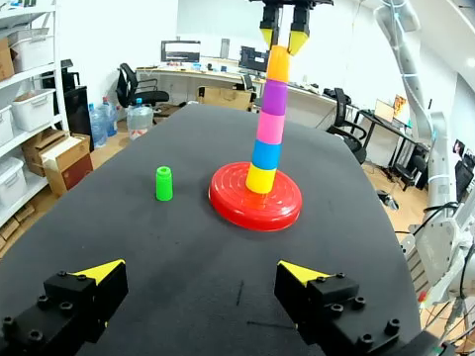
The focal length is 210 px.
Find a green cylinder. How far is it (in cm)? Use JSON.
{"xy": [163, 172], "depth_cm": 33.3}
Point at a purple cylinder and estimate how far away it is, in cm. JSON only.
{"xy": [276, 90], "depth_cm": 25.6}
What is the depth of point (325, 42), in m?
2.03
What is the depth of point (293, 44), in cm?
21.9
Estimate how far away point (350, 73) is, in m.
2.09
